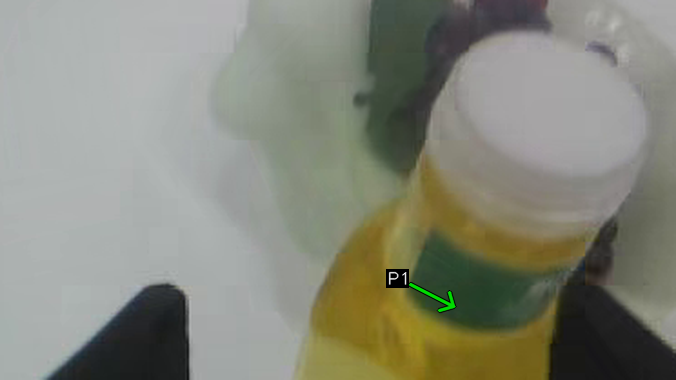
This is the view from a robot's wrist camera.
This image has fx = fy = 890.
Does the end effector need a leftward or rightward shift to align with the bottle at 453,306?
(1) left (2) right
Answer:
(2)
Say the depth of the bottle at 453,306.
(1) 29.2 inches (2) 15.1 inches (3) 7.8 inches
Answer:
(3)
